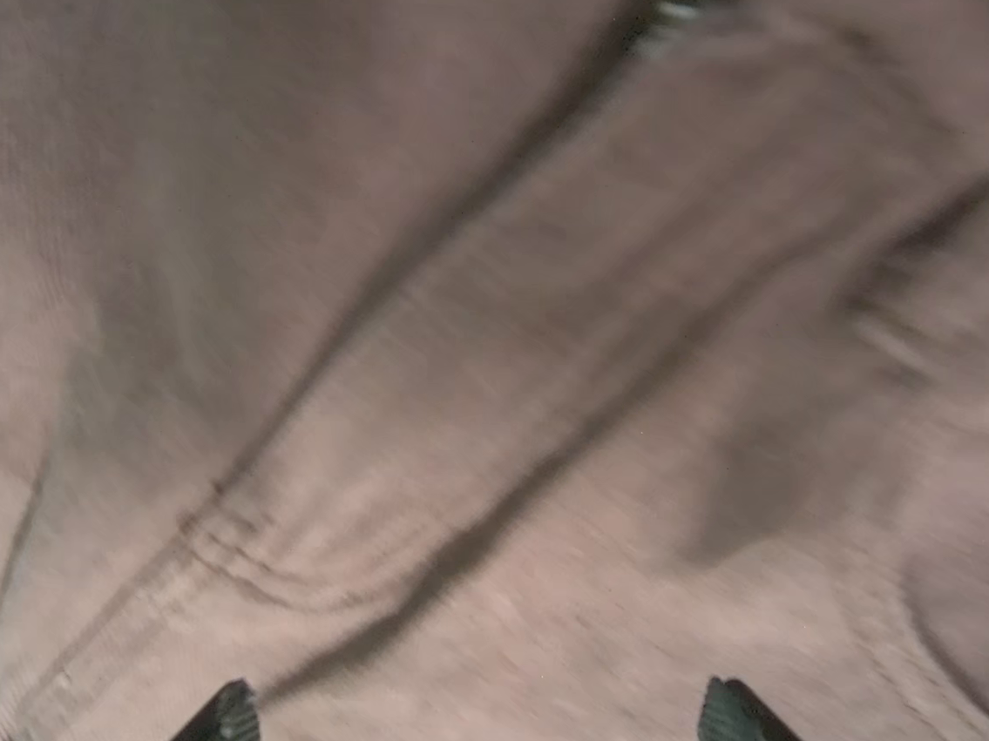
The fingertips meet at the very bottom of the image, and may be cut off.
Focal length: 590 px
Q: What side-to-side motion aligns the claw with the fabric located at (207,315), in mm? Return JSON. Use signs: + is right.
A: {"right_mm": -51}
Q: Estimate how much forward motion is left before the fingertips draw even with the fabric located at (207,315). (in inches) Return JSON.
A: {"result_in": 1.9}
